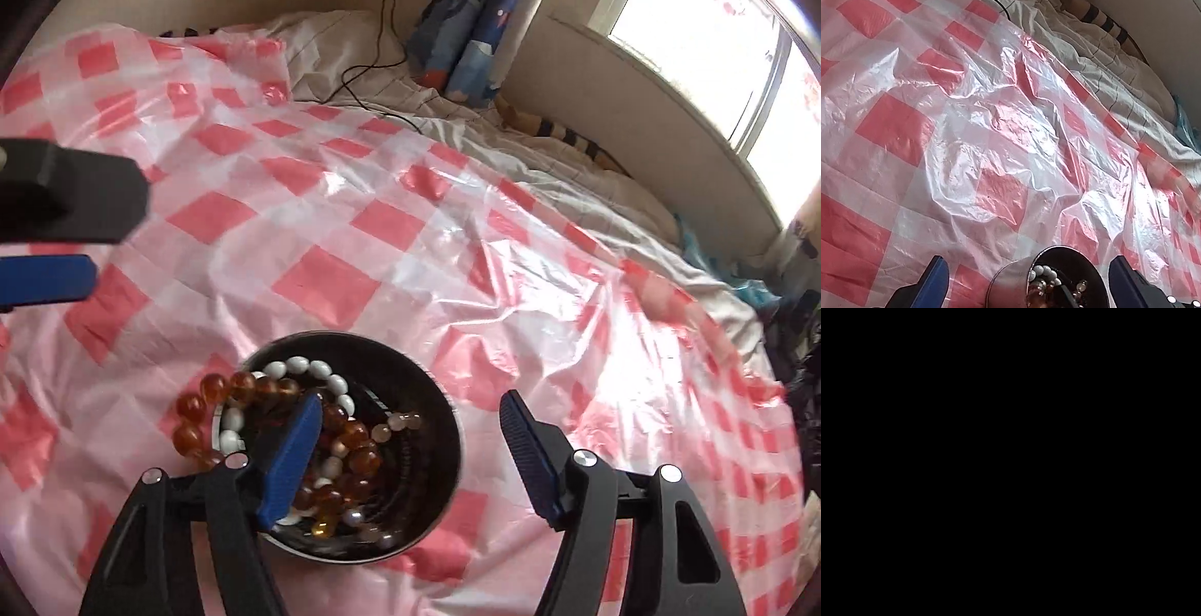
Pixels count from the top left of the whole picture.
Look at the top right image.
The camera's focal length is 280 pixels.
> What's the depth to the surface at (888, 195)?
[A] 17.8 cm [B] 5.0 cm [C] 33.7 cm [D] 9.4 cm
A
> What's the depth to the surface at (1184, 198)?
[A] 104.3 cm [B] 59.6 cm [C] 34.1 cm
B
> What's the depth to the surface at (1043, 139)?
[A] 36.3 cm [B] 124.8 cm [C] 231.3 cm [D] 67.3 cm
A
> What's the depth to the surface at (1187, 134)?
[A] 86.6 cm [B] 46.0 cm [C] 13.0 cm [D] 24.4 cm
A
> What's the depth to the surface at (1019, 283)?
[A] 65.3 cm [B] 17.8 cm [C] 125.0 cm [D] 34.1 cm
B
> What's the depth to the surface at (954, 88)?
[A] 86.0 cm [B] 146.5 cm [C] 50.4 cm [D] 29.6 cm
D
